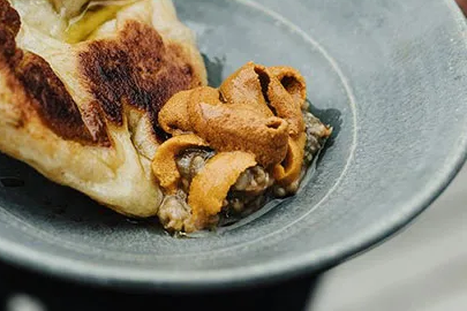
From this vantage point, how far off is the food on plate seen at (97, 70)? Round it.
About 17 inches

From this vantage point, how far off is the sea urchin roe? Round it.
About 16 inches

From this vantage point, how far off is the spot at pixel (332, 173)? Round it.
About 17 inches

